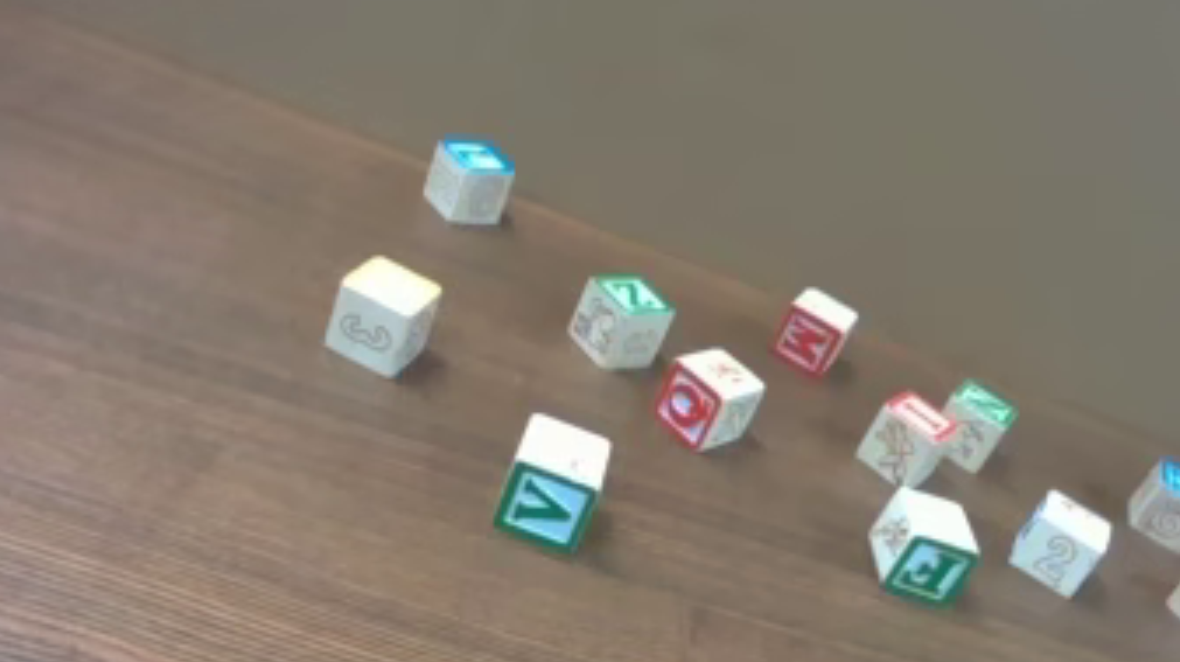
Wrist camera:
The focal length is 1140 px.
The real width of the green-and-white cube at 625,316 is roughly 42 mm.
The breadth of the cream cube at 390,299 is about 36 mm.
